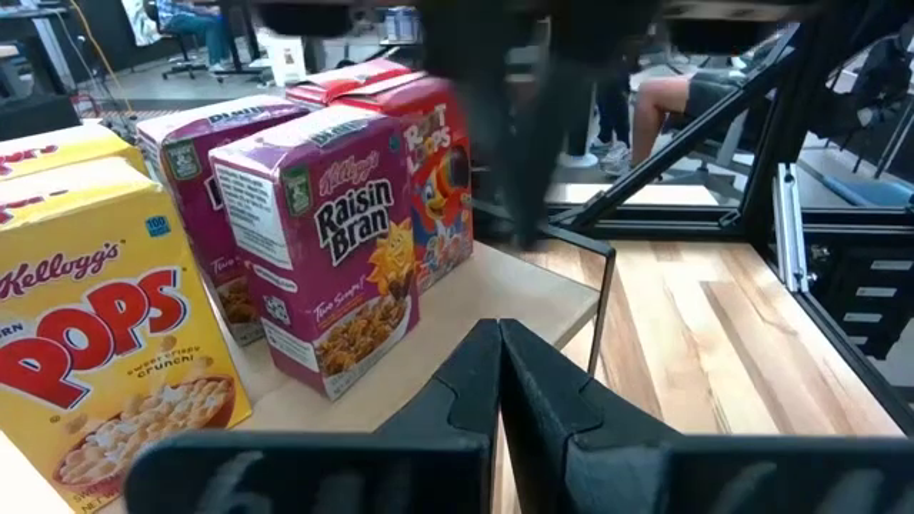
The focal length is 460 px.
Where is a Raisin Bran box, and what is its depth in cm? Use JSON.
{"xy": [312, 176], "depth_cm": 18.6}
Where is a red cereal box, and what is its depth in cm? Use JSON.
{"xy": [316, 92], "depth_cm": 25.3}
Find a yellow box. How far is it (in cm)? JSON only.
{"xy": [80, 143], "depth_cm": 18.2}
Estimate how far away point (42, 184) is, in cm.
15.6
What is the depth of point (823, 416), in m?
0.381
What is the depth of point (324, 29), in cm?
16.8
